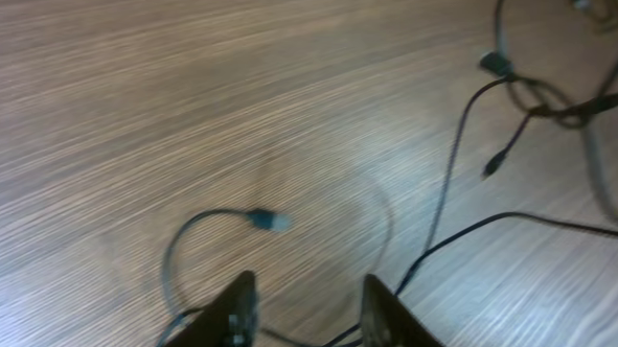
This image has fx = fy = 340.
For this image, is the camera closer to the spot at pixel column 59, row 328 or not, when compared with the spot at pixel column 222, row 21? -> yes
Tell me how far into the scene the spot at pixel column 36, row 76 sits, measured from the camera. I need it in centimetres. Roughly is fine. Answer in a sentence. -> The depth is 25cm.
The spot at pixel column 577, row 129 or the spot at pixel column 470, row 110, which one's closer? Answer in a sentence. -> I'd say the spot at pixel column 470, row 110.
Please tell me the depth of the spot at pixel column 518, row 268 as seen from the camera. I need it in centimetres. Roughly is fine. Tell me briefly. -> Somewhere near 37cm.
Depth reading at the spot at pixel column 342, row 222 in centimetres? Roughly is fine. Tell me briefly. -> Depth: 31cm.
